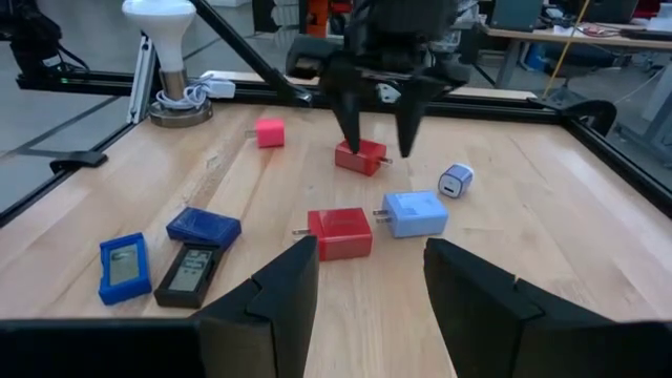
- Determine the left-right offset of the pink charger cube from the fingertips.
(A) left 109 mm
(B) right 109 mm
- (A)
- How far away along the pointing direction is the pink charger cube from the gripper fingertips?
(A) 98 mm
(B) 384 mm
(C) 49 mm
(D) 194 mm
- (B)
